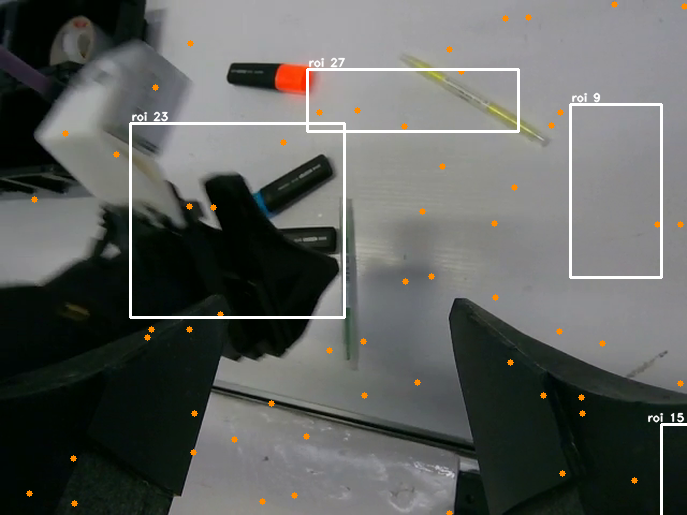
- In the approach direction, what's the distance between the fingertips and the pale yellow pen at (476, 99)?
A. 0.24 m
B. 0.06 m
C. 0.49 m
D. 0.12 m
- A
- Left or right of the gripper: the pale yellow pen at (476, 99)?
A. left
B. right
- B
